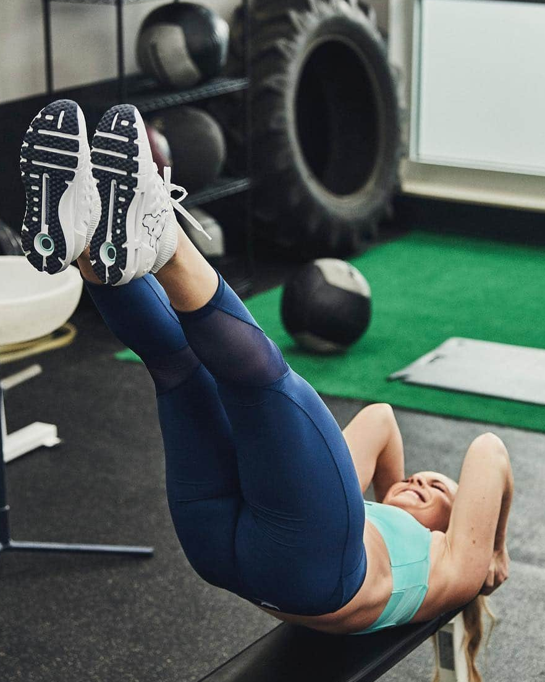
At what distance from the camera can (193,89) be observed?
16.4 feet

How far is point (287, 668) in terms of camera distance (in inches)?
79.8

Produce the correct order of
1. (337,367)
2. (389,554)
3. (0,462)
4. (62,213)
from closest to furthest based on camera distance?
(62,213)
(389,554)
(0,462)
(337,367)

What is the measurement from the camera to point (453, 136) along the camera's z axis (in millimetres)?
6297

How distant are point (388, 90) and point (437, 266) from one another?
0.94m

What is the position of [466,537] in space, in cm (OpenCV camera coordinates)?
(34, 35, 219)

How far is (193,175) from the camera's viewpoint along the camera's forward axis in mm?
4845

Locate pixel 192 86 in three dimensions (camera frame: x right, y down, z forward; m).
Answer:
(-0.32, -1.01, 4.96)

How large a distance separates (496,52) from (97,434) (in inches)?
125

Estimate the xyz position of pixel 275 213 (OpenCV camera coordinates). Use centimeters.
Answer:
(2, -57, 551)

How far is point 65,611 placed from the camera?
2.95 meters

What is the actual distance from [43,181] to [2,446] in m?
1.54

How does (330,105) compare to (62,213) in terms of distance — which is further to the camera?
(330,105)

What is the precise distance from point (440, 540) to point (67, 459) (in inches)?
70.8

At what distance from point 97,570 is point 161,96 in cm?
231

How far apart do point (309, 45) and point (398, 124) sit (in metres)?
0.67

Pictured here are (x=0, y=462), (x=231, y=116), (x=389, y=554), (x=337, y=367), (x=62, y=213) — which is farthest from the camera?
(x=231, y=116)

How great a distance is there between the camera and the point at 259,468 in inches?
71.5

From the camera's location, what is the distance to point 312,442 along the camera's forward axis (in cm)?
181

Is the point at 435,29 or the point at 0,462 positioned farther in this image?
the point at 435,29

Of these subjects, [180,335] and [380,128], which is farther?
[380,128]

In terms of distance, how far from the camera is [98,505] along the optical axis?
11.3 ft

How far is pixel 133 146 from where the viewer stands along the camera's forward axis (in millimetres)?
1606
